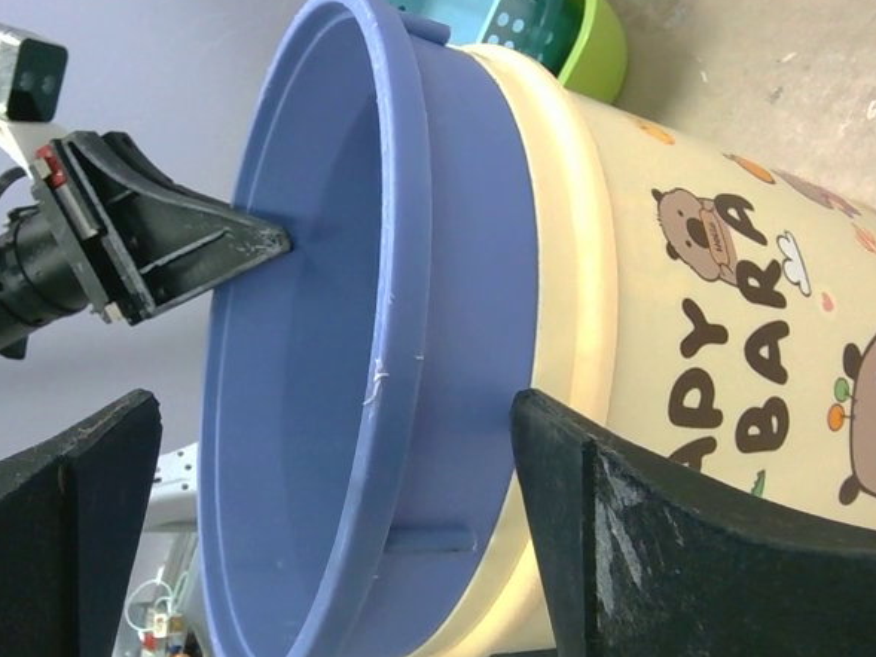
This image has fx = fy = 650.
**Is the large container near 542,246 within 30 millimetres of the gripper's line of approach? Answer yes or no.**
No

**How much does the wrist need to advance for the fingertips to be even with the large container near 542,246?**
About 26 millimetres

